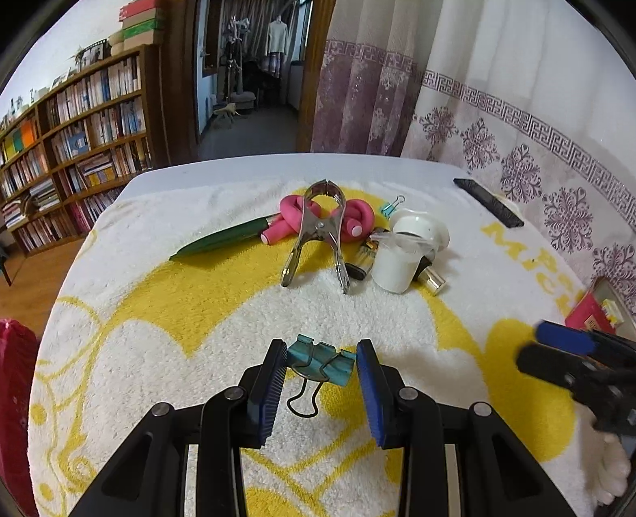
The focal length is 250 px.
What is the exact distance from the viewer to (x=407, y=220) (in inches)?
8.84

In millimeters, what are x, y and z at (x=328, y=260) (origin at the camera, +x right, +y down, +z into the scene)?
(10, 2, 237)

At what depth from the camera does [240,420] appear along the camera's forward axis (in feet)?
0.215

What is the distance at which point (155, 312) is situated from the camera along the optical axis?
6.75 inches

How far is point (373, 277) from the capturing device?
0.722 feet

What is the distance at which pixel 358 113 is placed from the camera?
591 millimetres

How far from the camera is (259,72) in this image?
3.161 meters

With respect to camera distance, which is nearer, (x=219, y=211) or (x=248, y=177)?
(x=219, y=211)

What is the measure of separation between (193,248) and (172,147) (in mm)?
1530

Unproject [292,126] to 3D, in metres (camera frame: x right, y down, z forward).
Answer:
(-0.337, -1.768, 3.001)

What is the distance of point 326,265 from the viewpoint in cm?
23.1

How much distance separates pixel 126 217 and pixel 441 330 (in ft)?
1.313

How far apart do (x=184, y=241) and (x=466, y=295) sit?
299 millimetres

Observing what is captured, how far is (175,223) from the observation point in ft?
0.860

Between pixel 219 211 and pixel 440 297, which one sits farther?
pixel 219 211

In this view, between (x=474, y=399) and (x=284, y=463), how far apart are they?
0.144m

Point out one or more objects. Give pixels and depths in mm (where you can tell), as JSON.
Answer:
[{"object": "gold tube", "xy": [433, 280], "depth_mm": 213}, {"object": "green pen", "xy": [224, 241], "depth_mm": 222}, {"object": "pink foam curler", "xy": [358, 222]}, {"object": "metal spring clamp", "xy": [318, 235], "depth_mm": 222}, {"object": "white cup", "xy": [399, 263], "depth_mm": 192}, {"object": "teal binder clip", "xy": [320, 361], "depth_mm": 108}]

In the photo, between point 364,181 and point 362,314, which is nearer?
point 362,314
